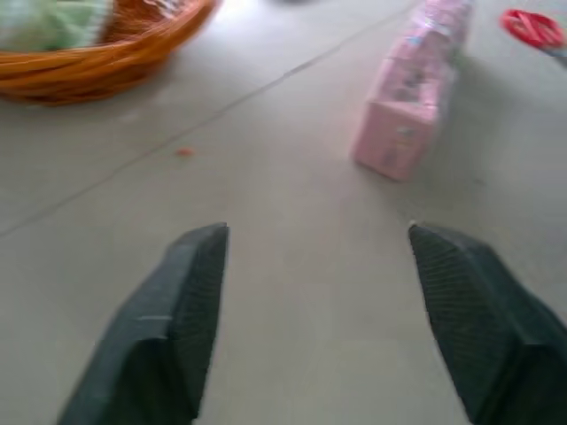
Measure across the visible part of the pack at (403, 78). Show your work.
Real span ≈ 5.2 cm
Edges: (379, 68), (448, 96)
Apparent span = √((448 - 379)² + (96 - 68)²) = 74 px
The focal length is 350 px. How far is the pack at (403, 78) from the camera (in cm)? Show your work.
Depth = focal length · real span / apparent span = 350 · 5.2 / 74 = 24.6 cm
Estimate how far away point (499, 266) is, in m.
0.071
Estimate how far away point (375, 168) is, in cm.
26.3
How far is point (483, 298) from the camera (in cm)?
6.6
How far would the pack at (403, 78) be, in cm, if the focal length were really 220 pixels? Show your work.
Depth = focal length · real span / apparent span = 220 · 5.2 / 74 = 15.5 cm
